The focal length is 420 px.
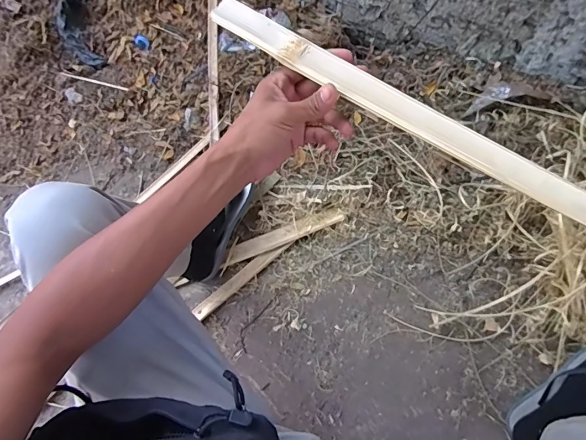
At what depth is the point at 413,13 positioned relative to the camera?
37.17 inches

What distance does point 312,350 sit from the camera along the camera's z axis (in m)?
0.844

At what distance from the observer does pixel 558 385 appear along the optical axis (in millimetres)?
747

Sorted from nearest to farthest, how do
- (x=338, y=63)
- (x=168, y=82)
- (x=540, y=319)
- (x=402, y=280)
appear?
(x=338, y=63) → (x=540, y=319) → (x=402, y=280) → (x=168, y=82)

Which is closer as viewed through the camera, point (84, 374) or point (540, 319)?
point (84, 374)

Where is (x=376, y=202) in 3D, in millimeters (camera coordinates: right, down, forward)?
(183, -39, 913)

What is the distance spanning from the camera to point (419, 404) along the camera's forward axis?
79.8cm

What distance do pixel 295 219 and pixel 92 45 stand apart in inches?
28.25

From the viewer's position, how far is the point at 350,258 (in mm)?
906

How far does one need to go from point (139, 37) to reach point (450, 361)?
1.059 m

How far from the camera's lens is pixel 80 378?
0.426 m

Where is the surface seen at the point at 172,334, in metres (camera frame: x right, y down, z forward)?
(-0.137, 0.130, 0.471)

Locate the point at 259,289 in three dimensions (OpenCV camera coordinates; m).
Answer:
(-0.072, 0.149, 0.893)

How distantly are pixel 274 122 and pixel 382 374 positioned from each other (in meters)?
0.618

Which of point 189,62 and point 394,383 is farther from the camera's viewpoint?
point 189,62

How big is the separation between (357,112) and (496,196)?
366 mm

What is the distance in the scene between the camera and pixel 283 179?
96.2 centimetres

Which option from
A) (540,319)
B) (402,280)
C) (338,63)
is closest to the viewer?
(338,63)

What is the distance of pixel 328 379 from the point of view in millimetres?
823

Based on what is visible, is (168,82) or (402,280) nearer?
(402,280)

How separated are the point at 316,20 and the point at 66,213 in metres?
0.835

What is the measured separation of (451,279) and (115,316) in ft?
2.257

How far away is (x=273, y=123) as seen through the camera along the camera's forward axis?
0.390 m
